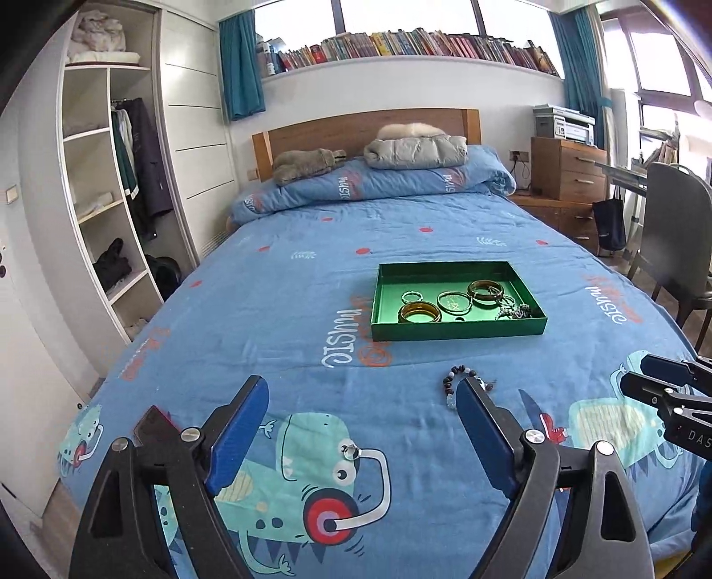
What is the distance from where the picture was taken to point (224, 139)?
5.034 ft

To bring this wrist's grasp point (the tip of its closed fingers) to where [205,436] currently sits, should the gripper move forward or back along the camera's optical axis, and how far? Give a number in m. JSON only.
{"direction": "back", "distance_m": 0.060}

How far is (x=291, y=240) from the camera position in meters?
0.944

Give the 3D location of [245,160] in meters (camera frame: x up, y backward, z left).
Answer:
(1.059, -1.695, 0.864)

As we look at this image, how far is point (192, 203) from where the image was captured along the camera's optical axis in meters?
1.273

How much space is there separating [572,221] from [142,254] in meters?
2.575

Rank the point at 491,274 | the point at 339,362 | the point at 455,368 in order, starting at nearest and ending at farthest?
the point at 455,368, the point at 339,362, the point at 491,274

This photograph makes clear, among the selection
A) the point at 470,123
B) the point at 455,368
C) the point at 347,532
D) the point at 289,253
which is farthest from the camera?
the point at 470,123

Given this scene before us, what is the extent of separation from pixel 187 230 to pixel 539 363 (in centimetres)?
162.6

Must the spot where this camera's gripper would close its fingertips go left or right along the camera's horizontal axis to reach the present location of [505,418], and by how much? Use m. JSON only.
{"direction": "right", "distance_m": 0.050}

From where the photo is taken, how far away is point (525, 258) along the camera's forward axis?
637mm

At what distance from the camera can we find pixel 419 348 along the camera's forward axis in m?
0.414

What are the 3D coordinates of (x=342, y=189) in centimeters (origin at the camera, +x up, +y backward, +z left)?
(57.6, -130.2, 9.8)

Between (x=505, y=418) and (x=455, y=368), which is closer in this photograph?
(x=505, y=418)

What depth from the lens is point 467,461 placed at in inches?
10.15

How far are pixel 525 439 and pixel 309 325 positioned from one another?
0.458 m

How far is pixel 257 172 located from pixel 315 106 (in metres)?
0.637

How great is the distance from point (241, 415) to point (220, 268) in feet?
2.956

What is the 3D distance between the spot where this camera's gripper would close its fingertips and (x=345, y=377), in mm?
265

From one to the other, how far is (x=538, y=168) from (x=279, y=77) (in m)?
1.961

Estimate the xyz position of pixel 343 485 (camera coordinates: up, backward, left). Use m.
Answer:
(-0.204, -0.258, 0.021)

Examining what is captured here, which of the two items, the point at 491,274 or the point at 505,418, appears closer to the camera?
the point at 505,418

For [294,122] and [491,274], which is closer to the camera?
[491,274]

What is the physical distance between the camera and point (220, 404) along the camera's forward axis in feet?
1.197

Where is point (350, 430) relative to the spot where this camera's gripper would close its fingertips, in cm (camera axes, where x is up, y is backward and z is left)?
(-12.3, -18.5, 1.4)

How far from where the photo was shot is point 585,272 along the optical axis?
53.8cm

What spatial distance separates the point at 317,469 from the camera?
0.911 feet
